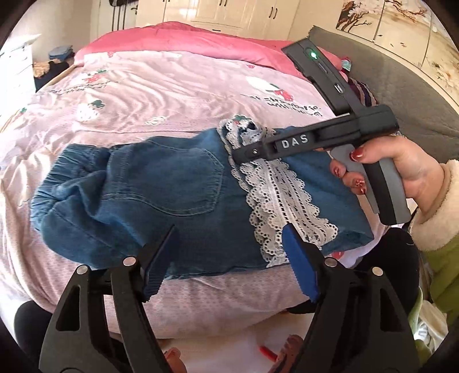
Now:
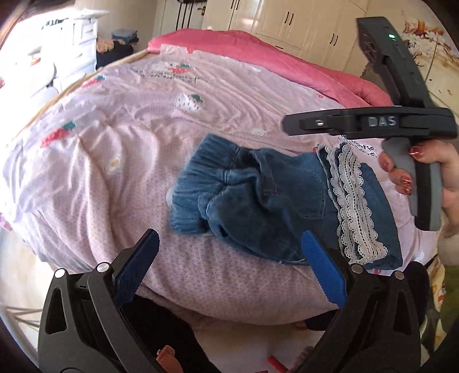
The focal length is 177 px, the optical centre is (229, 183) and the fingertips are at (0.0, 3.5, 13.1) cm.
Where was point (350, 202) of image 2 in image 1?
[264, 175]
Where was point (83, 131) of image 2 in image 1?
[5, 171]
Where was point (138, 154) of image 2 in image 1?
[38, 181]
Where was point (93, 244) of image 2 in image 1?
[18, 275]
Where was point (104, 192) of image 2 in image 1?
[14, 226]
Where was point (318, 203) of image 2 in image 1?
[208, 191]
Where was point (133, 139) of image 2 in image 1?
[36, 167]
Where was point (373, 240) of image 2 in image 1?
[313, 218]
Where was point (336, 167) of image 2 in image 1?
[239, 144]
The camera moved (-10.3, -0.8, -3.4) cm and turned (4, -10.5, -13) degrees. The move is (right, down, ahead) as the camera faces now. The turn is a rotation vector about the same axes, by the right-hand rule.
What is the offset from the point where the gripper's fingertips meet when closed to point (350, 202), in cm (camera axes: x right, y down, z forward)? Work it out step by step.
In image 1: (264, 175)
Lens distortion: too large to triangulate
Depth ≈ 21.0 cm
Right of the camera ≈ 17.5 cm
Down from the camera ≈ 2.8 cm
From the fingertips = (right, down, depth) − fingertips = (17.5, 2.8, 21.0) − (0.0, 3.5, 13.1) = (17.5, -0.7, 7.9) cm
Between the fingers? no
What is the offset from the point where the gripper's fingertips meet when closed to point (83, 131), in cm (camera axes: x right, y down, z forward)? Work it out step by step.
In image 1: (5, 171)
Lens distortion: too large to triangulate
Depth ≈ 19.8 cm
Right of the camera ≈ -22.8 cm
Down from the camera ≈ -8.1 cm
From the fingertips = (right, down, depth) − fingertips = (-22.8, -8.1, 19.8) − (0.0, 3.5, 13.1) = (-22.8, -11.6, 6.7) cm
Between the fingers? no
